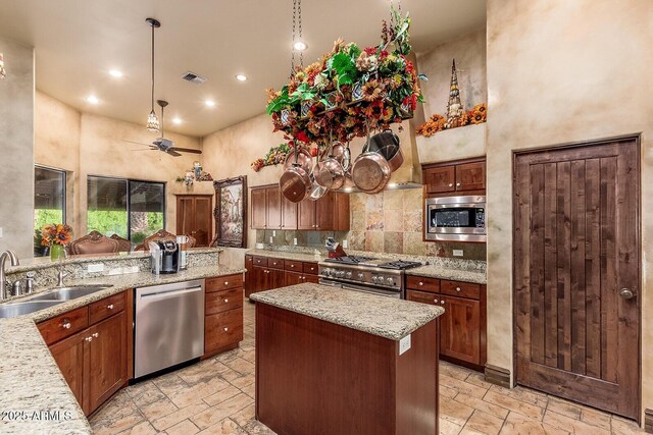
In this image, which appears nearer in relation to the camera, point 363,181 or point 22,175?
point 363,181

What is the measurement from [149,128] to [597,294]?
16.9 ft

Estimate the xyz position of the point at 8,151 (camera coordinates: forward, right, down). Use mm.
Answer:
(3912, -3823, -798)

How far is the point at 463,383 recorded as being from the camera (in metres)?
3.07

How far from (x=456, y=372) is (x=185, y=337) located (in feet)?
9.12

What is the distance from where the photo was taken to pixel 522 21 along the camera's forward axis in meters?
2.89

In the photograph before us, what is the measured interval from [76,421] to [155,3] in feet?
12.2

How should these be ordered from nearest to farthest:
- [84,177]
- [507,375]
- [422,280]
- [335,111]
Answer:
1. [335,111]
2. [507,375]
3. [422,280]
4. [84,177]

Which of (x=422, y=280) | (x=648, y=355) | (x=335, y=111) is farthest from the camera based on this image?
(x=422, y=280)

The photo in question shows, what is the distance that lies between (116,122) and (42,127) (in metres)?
1.62

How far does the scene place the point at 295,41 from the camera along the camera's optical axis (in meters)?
3.93

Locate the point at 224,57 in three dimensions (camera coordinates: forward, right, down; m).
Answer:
(4.34, -1.36, -2.14)

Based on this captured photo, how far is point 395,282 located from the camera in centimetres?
375

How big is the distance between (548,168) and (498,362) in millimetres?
1815

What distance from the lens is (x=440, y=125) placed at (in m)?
3.79

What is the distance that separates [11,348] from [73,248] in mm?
3029

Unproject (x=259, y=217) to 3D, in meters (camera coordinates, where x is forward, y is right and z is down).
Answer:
(6.26, -1.29, 0.00)

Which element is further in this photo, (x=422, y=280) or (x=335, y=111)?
(x=422, y=280)

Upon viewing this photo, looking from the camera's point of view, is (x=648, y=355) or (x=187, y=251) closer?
(x=648, y=355)

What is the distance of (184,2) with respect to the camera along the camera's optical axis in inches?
127

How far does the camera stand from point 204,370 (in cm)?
332

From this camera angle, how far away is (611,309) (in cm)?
255

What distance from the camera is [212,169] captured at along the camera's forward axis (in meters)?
8.02
